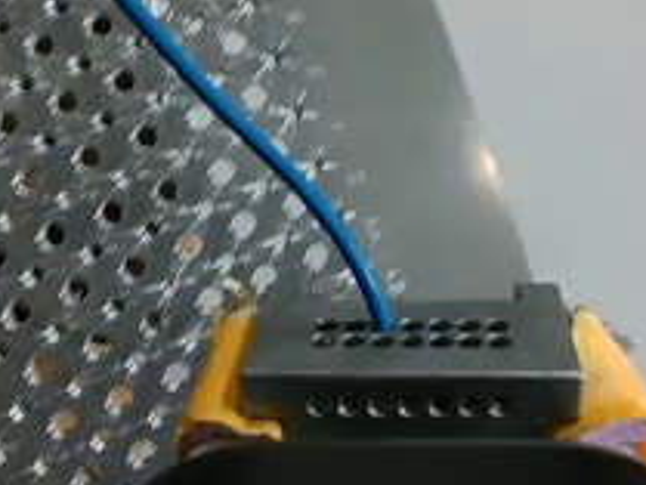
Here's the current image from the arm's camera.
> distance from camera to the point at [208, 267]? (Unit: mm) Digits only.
326
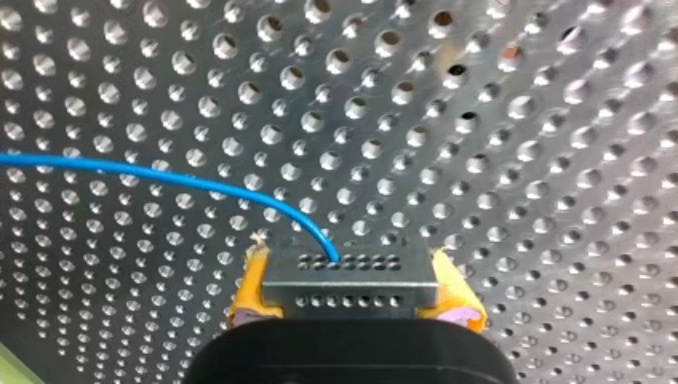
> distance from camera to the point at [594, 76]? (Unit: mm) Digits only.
174
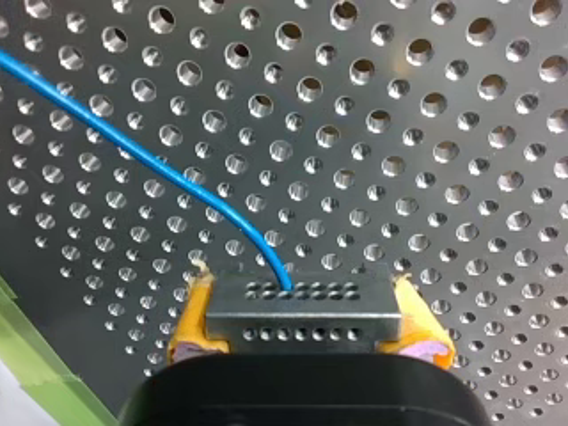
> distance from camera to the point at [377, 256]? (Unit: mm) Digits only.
240
